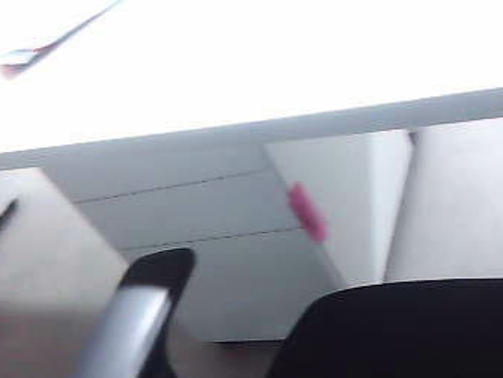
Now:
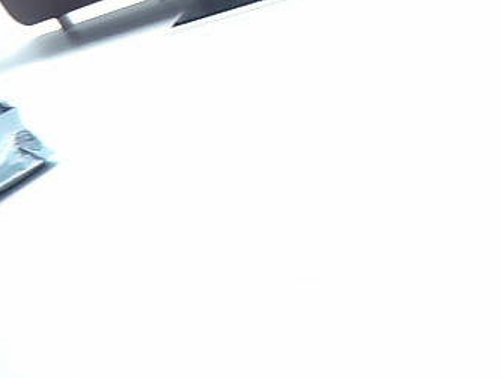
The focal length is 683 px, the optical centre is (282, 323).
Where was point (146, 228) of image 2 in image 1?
[264, 5]
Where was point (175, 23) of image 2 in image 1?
out of view
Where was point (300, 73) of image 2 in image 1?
out of view
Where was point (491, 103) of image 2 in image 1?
out of view
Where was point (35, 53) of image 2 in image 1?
out of view
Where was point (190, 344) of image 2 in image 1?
[325, 69]
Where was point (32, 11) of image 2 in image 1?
out of view
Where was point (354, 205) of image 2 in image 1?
out of view
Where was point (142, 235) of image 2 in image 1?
[261, 11]
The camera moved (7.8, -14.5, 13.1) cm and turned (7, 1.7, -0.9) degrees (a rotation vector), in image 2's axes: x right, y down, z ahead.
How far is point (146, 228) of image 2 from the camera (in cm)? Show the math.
Match in image 1: (264, 5)
Lens distortion: small
Without the rotation = (264, 5) rotated by (-7, -1.7, 0.9) degrees = (249, 101)
Disparity in y = 101 - 228 = -127 px
Pixels from centre = 101 - 323 = -222 px
Depth = (focal length * move down - pixels from centre * move ahead) / disparity = (683 * (-14.5) - (-222) * 13.1) / (-127) = (-9903.5 - (-2908.2)) / (-127) = -6995.3 / (-127) = 55.1 cm
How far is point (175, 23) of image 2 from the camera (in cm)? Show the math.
Match in image 1: out of view, so can't triangulate
Depth ~ 94.3 cm
